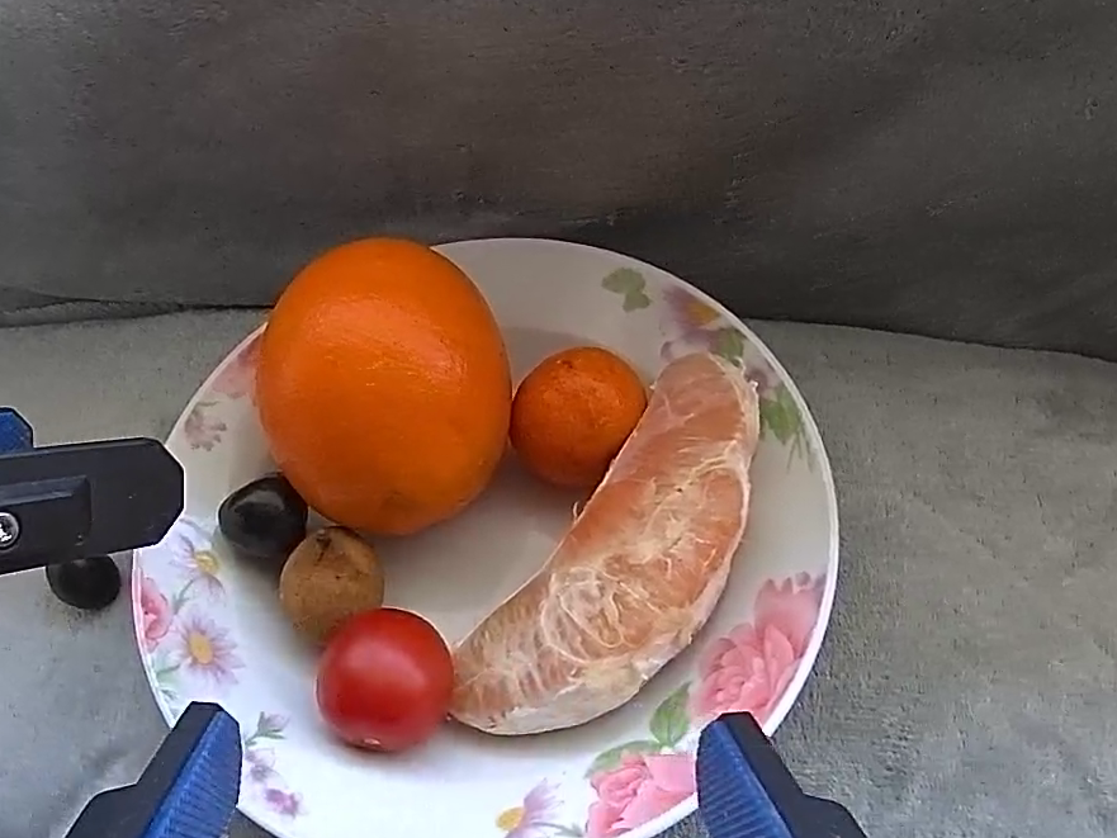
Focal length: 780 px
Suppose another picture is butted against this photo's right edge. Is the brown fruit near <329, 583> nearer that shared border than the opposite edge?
no
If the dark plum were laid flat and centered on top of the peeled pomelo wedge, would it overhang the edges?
no
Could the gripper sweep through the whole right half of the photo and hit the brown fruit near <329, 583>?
no
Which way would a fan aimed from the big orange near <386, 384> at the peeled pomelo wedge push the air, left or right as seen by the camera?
right
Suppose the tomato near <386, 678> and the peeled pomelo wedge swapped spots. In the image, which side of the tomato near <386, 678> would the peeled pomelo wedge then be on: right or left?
left
